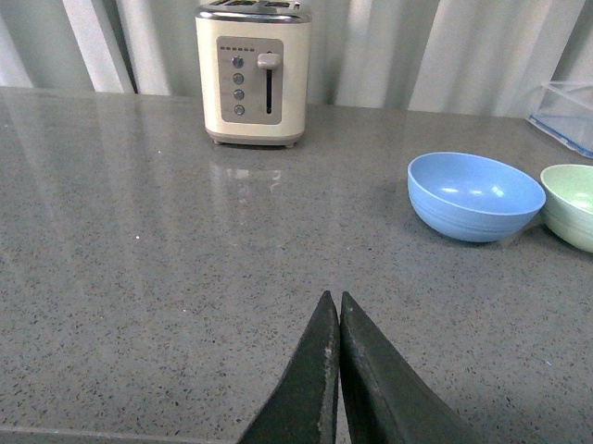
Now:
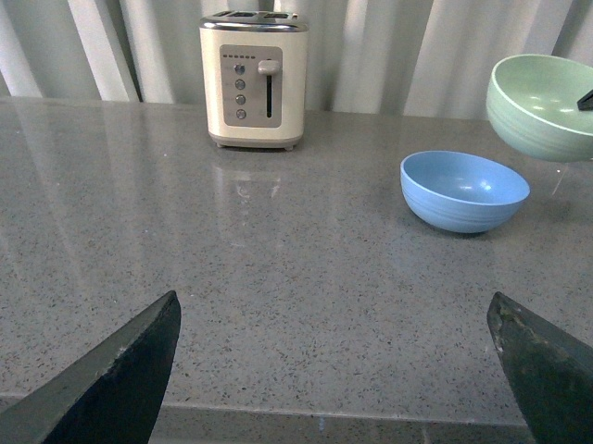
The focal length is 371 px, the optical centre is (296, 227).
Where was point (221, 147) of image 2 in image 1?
[219, 144]
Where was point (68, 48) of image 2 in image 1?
[59, 36]
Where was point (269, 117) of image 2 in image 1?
[268, 112]
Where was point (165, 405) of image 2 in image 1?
[152, 440]
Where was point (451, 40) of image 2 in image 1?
[460, 32]
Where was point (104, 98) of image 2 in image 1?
[97, 89]
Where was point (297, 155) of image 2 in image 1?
[298, 153]
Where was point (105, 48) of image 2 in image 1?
[97, 37]
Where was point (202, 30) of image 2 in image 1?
[198, 20]
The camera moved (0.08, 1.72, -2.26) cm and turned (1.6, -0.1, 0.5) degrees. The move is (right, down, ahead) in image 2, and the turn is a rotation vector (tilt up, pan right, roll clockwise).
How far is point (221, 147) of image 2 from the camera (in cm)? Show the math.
In image 1: (219, 144)
Lens distortion: small
Corrected for the turn = (219, 144) rotated by (-1.6, 0.1, -0.5) degrees = (219, 156)
Disparity in y = 156 − 147 = 9 px, too small to triangulate
Depth by eye ≈ 59.9 cm
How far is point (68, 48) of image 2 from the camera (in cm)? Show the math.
In image 1: (59, 36)
Lens distortion: small
Corrected for the turn = (59, 36) rotated by (-1.6, 0.1, -0.5) degrees = (62, 51)
Disparity in x = 62 − 68 = -6 px, too small to triangulate
Depth by eye ≈ 76.2 cm
